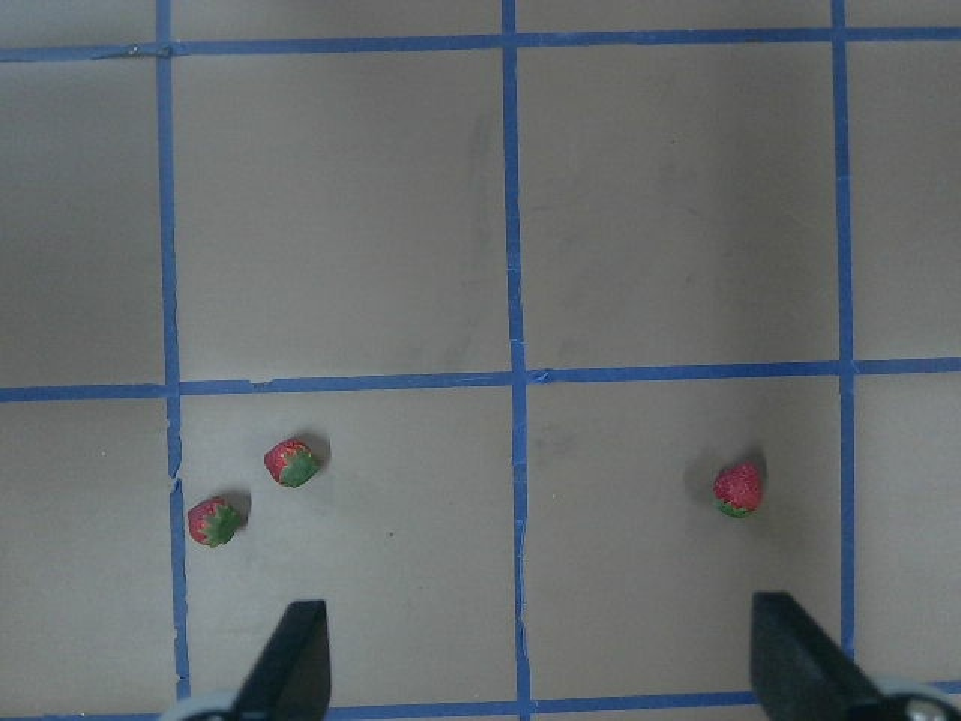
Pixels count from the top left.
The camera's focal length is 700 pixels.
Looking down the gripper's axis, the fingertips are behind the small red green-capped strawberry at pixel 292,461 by 11.8 inches.
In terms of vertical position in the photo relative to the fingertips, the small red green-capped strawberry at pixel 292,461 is further up.
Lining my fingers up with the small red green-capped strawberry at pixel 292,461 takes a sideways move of 5.6 inches to the left.
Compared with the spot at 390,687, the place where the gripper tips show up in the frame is higher.
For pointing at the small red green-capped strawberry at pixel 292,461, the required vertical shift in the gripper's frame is down.
